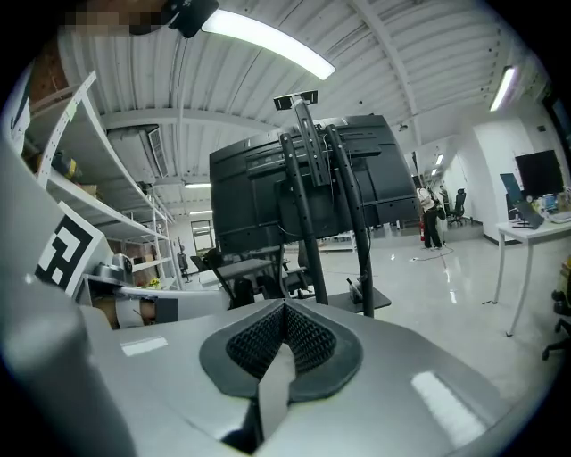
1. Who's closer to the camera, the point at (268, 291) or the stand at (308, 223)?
The stand at (308, 223).
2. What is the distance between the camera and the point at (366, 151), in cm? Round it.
~52 cm.
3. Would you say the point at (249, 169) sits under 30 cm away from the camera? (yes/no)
No.
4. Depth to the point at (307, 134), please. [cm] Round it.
~56 cm.
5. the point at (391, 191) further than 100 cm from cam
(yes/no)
No.
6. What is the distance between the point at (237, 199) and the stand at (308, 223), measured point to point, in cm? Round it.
~42 cm.
